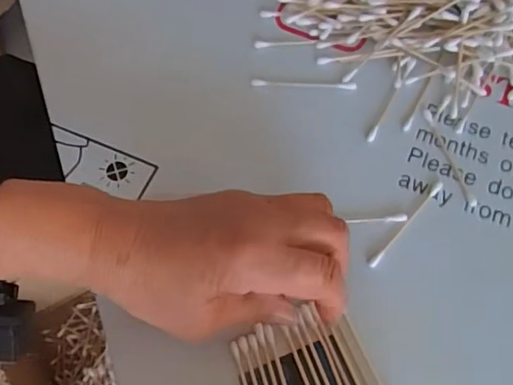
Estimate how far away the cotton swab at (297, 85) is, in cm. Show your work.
Opposite edges: (251, 82), (356, 86)
Physical size ≈ 7.3 cm
Apparent size = √((356 - 251)² + (86 - 82)²) = 105 px
Focal length ≈ 530 px
Distance from the camera = focal length · physical size / apparent size = 530 · 7.3 / 105 = 36.8 cm
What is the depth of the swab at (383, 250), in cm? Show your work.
Opposite edges: (440, 181), (368, 266)
Physical size ≈ 6.9 cm
Apparent size = √((440 - 368)² + (266 - 181)²) = 111 px
Distance from the camera = focal length · physical size / apparent size = 530 · 6.9 / 111 = 32.9 cm
